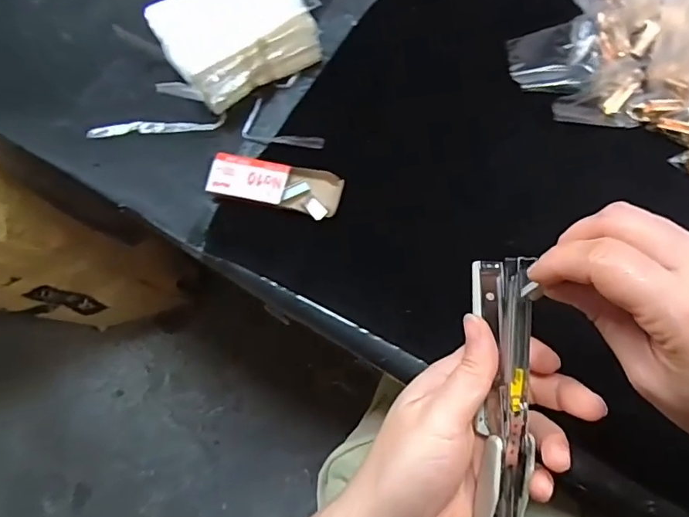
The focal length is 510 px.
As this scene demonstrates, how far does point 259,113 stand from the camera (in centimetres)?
38.4

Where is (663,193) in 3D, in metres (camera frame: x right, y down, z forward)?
(0.231, -0.047, 0.333)

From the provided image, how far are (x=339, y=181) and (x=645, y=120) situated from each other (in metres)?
0.232

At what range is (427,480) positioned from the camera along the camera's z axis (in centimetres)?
23.9

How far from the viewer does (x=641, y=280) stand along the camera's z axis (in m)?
0.176

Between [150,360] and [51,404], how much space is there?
18.8 centimetres

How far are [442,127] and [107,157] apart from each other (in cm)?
24.2

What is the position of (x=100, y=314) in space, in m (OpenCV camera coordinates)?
(-0.420, 0.095, 0.981)

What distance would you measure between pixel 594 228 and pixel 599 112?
19.1 centimetres

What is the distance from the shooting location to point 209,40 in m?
0.352

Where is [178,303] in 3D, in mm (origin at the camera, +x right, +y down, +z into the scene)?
(-292, 77, 987)

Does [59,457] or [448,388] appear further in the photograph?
[59,457]

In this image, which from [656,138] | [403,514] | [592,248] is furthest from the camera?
[656,138]

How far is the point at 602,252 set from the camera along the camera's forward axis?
0.614ft

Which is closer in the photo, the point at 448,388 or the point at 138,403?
the point at 448,388

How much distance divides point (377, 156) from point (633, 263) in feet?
0.671

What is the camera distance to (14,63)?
0.416 meters

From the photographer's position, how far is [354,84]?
361mm

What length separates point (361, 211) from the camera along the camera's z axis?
0.349 metres

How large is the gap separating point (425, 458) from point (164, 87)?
299 millimetres

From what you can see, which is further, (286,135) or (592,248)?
(286,135)

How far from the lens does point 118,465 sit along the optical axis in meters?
1.055

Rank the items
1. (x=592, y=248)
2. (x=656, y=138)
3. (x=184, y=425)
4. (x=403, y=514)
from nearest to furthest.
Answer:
(x=592, y=248) → (x=403, y=514) → (x=656, y=138) → (x=184, y=425)
